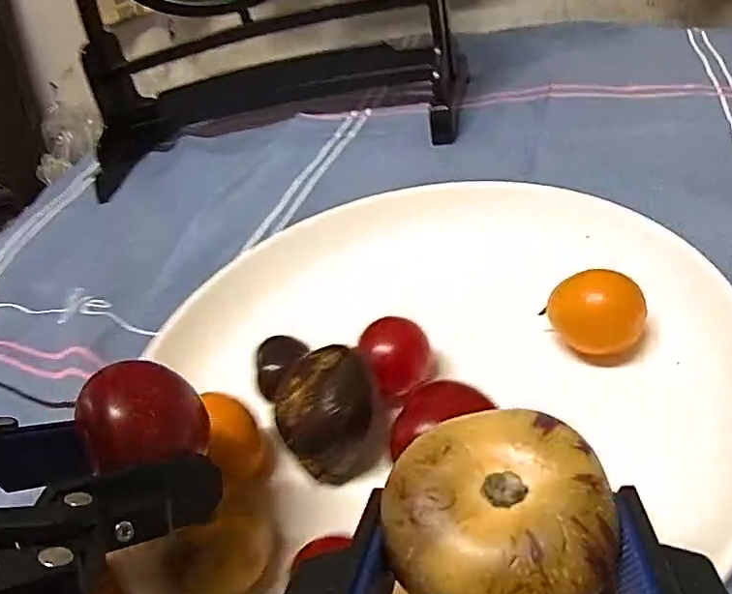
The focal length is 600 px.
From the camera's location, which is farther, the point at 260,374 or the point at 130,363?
the point at 260,374

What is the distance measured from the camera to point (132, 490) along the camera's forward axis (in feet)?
0.43

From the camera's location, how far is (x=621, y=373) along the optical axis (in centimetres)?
21.4

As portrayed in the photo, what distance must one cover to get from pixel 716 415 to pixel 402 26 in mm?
1077

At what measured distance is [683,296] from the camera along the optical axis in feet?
0.70

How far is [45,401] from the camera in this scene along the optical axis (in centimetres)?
31.6

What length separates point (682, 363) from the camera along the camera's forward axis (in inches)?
7.91

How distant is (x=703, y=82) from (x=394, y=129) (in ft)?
0.82

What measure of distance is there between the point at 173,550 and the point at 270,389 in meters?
0.08

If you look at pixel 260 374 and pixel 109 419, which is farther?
pixel 260 374

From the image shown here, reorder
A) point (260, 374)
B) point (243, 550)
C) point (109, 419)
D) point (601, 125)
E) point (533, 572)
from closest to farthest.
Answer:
point (533, 572) < point (109, 419) < point (243, 550) < point (260, 374) < point (601, 125)

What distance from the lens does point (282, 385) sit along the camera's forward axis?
220 mm

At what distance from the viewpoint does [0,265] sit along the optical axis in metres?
0.48

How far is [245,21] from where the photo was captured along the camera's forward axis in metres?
0.49

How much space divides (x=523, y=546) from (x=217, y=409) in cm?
14.4

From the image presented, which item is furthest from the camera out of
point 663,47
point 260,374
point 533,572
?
point 663,47

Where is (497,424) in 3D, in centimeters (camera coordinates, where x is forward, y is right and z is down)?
(10.9, 2.5, 2.4)

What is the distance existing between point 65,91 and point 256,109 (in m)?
1.26

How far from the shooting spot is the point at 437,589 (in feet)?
0.30

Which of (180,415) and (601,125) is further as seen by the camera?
(601,125)

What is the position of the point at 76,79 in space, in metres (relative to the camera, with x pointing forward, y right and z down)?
(1.415, -0.817, -0.590)

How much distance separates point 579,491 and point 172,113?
56.6 centimetres

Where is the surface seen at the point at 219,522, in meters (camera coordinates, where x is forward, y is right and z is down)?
(0.176, -0.049, 0.069)
